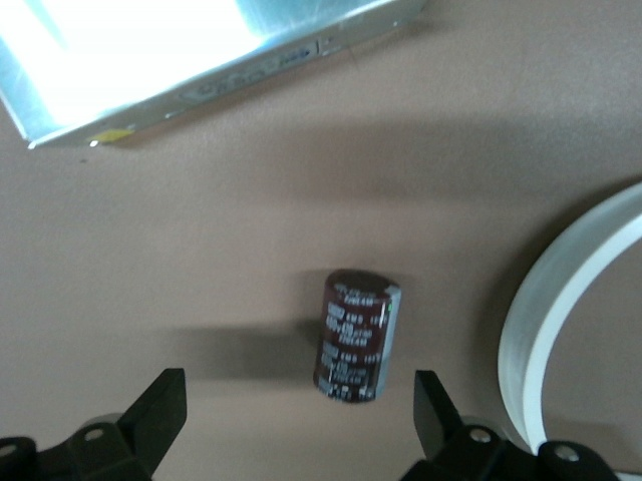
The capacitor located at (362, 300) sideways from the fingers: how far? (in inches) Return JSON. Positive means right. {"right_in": 1}
